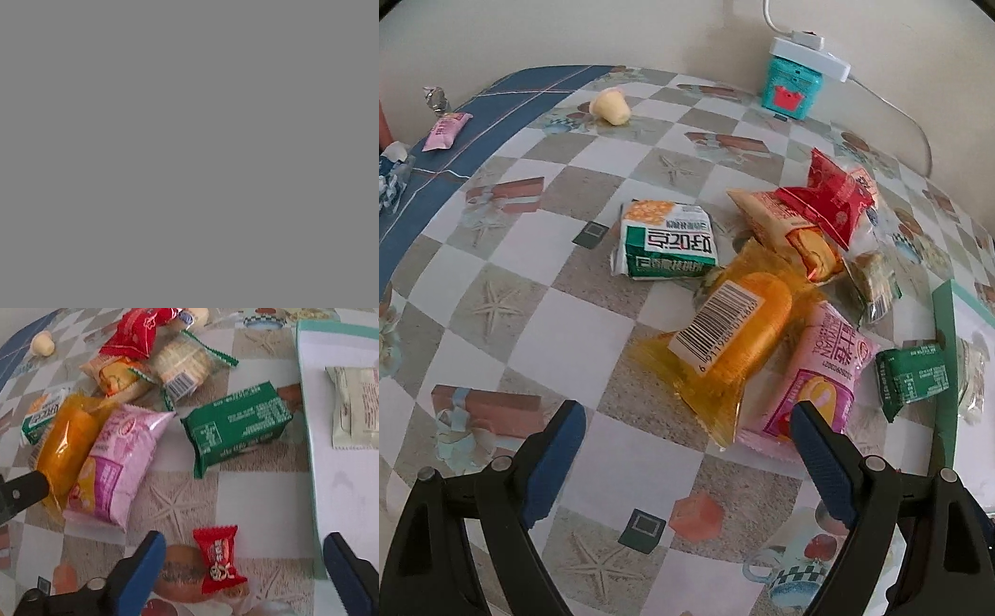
the cream packet near [367, 408] depth: 15cm
point [171, 326] distance to camera: 24cm
farther object (the red candy near [219, 557] | point [286, 378]): point [286, 378]
point [133, 579] depth estimate: 8cm
